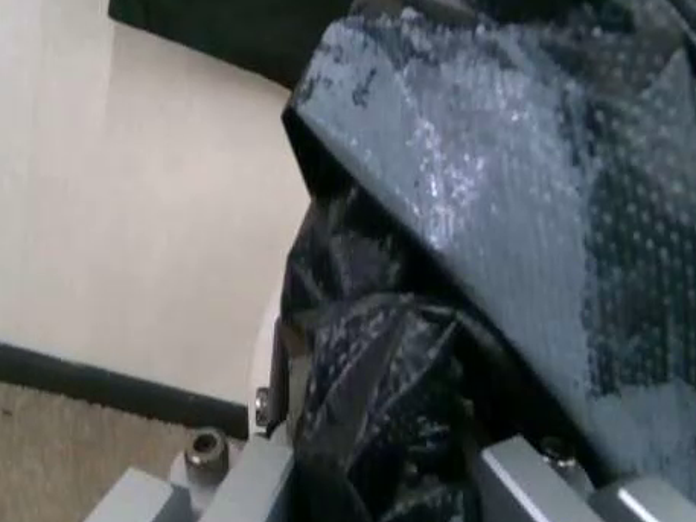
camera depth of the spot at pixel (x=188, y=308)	21.4 in
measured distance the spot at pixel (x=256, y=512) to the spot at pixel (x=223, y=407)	24.2 in
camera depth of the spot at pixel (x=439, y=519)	3.1 in
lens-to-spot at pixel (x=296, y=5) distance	14.0 in
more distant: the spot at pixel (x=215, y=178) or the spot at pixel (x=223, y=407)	the spot at pixel (x=223, y=407)
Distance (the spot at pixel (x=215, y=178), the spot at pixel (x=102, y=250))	5.4 in
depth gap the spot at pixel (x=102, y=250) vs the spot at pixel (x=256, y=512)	16.1 in
